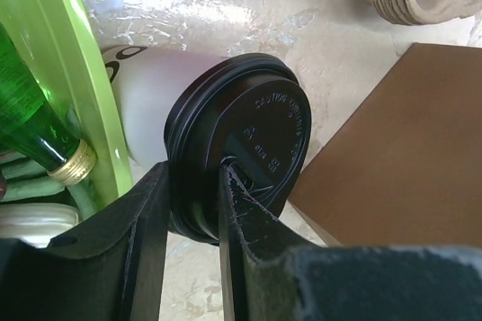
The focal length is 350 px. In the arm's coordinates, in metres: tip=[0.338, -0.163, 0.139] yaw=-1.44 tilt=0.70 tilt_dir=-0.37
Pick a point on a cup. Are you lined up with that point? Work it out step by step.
Cup: at (199, 111)
Going straight down, the gripper lands at: (194, 171)
Gap right in the picture ≈ 0.000 m
Gap up in the picture ≈ 0.027 m
Picture right, in the arm's axes = (cos(yaw), sin(yaw)) = (cos(-1.44), sin(-1.44)) = (0.130, -0.991)
Picture up, in the arm's axes = (-sin(yaw), cos(yaw)) = (0.991, 0.130)
Move = gap right · picture right + gap up · picture up = 0.000 · (0.130, -0.991) + 0.027 · (0.991, 0.130) = (0.027, 0.004) m
New position = tip + move = (0.338, -0.163) + (0.027, 0.004) = (0.365, -0.159) m
Length of the move = √(0.027² + 0.004²) = 0.027 m
Lined up (within 0.02 m)? 0.027 ≥ 0.02, so no
